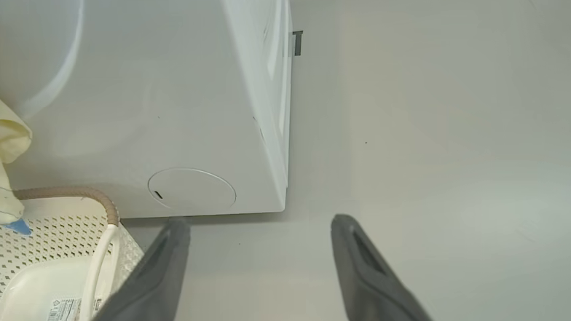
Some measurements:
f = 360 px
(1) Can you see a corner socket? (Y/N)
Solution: N
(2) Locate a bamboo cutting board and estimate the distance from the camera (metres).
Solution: bamboo cutting board not found
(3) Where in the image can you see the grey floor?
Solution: [487, 176]
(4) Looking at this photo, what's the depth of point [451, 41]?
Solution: about 0.662 m
